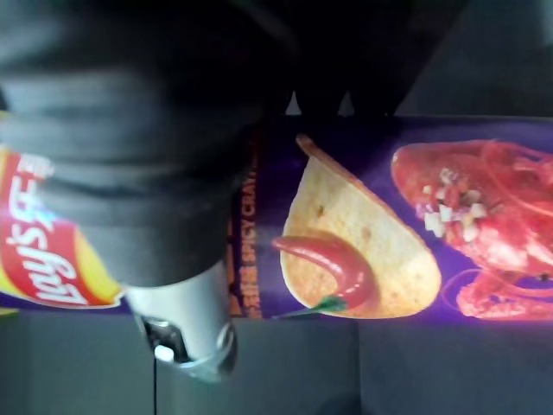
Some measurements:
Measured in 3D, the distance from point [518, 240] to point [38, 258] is 13.5 cm.
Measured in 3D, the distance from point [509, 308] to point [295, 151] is 8.0 cm.
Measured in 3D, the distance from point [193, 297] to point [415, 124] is 8.2 cm.
